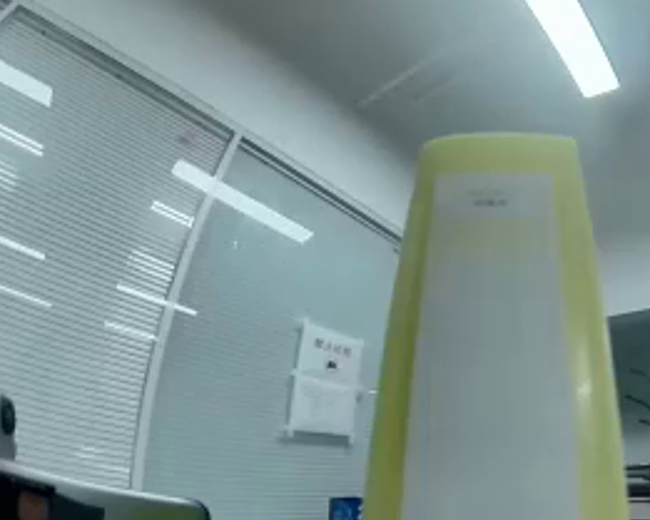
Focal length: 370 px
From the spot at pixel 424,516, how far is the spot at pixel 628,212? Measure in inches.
roughly 119.4 in
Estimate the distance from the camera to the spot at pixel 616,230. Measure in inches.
roughly 86.7 in
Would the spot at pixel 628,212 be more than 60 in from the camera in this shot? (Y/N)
Y
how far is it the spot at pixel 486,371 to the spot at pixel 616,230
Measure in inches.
roughly 116.5 in
